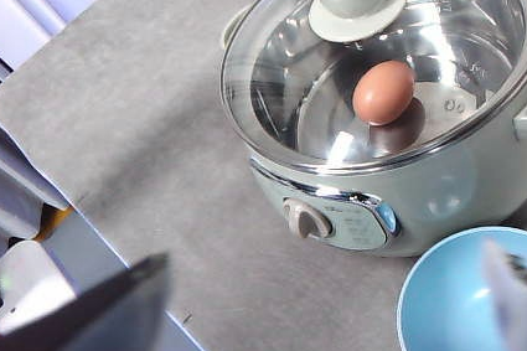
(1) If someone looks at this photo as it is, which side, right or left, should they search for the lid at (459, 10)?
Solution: Right
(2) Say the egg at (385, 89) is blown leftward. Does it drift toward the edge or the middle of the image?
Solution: The middle
